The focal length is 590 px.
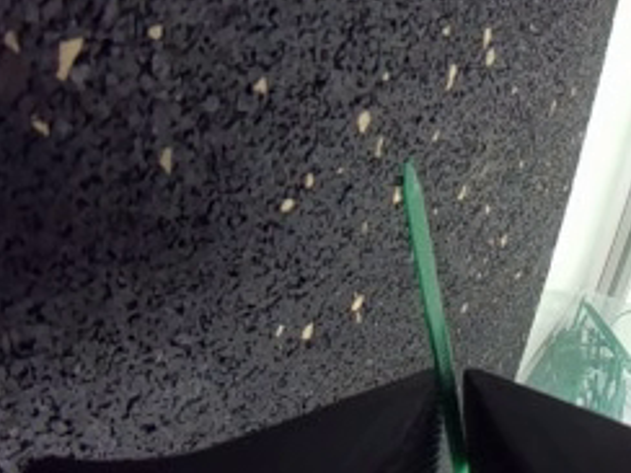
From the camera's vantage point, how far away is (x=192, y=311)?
11.6 cm

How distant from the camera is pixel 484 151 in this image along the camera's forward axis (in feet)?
0.648

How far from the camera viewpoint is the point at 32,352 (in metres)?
0.088

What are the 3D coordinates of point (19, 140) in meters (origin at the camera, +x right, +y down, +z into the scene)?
(-0.042, -0.013, 0.074)

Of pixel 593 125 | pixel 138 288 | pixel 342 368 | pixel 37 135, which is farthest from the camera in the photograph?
pixel 593 125

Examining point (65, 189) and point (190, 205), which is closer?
point (65, 189)

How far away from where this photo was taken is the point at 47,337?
90mm

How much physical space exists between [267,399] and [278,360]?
12mm

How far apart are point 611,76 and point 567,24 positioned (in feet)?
0.571

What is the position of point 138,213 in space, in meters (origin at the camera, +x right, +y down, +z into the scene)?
(-0.030, -0.004, 0.096)

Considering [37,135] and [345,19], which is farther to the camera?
[345,19]

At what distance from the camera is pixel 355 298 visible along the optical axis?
0.551 ft

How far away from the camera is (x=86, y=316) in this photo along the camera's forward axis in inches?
3.75

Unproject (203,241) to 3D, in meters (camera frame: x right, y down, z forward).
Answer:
(-0.022, 0.001, 0.111)

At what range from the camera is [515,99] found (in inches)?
7.94

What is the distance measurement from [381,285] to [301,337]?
3.6 centimetres

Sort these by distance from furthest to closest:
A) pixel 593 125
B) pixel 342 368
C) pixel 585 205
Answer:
pixel 585 205
pixel 593 125
pixel 342 368

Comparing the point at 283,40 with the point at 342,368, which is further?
the point at 342,368

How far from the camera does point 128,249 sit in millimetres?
97

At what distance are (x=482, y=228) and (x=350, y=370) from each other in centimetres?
8.4

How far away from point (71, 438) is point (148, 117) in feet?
0.197

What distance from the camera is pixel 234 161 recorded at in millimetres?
109

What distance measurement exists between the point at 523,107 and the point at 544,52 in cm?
2.3
